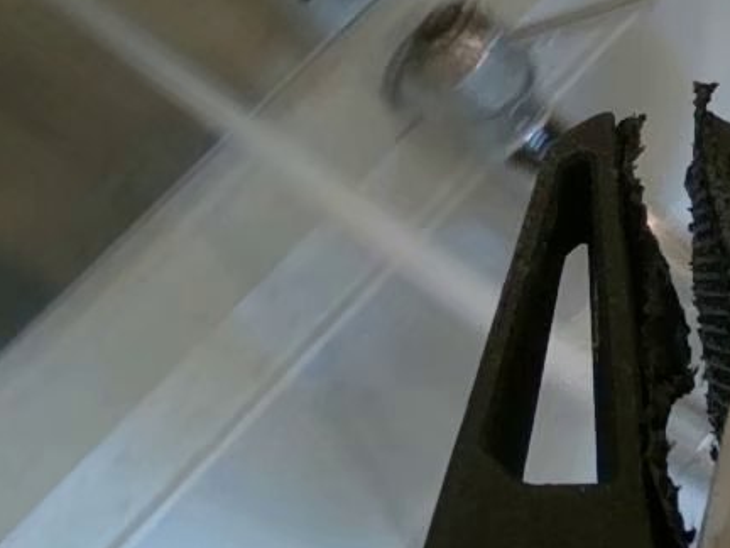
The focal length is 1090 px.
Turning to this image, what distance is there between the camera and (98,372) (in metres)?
0.53

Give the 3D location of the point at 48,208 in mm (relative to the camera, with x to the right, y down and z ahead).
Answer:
(-137, -29, 512)

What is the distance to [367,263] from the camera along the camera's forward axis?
0.57m

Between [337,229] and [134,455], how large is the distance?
0.15m

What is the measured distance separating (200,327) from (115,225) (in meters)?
0.08

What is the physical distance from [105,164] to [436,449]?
0.20 m

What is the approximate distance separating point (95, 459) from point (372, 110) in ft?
0.70

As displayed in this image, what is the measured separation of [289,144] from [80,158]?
0.09m

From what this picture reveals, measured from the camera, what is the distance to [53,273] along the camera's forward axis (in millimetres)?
504

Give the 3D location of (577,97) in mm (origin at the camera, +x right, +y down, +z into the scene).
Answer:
(114, -95, 579)

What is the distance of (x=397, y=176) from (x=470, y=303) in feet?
0.26

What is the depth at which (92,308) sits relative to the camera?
501 mm

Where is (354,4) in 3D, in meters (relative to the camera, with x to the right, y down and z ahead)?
(-0.005, -0.126, 0.515)

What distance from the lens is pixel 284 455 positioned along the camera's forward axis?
55.1 cm

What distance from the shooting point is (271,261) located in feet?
1.86

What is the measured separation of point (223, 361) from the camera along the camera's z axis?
1.860 feet

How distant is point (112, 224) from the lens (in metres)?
0.51

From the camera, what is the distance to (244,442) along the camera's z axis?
0.56 metres
